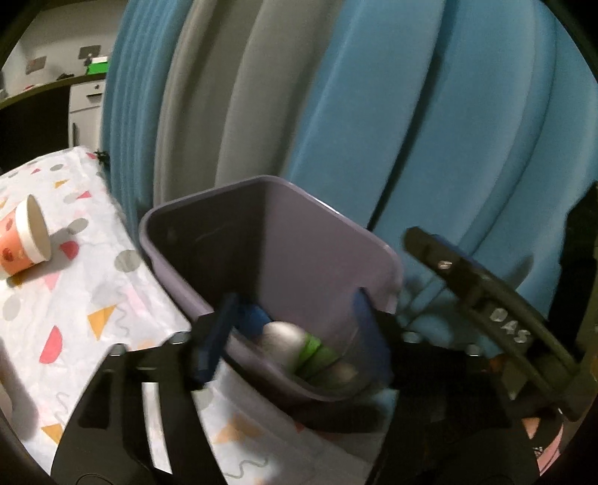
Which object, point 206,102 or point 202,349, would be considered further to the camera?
point 206,102

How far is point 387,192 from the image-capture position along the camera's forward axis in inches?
11.83

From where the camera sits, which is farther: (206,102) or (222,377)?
(206,102)

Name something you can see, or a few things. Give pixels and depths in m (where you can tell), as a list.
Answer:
- purple trash bin (374,246): 0.295 m
- paper cup (26,235)
- patterned tablecloth (93,299)

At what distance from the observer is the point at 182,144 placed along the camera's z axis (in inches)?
13.38

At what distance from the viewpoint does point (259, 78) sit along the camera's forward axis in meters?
0.257

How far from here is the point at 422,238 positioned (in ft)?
0.427

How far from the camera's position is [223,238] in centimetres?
29.5

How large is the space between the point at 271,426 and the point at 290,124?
14.00 inches

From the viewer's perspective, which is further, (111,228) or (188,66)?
(188,66)

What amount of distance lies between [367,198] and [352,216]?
0.034 metres

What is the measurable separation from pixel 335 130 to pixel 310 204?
0.110 meters

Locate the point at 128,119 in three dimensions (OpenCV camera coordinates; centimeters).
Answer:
(-50.6, -35.7, 47.4)

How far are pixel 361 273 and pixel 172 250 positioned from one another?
24.6 cm

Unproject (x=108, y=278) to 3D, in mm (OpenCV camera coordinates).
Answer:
(-173, 37, 153)

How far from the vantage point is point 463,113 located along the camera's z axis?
17.7 centimetres

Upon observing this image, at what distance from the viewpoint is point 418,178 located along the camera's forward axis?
255 mm

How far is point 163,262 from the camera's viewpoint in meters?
0.143
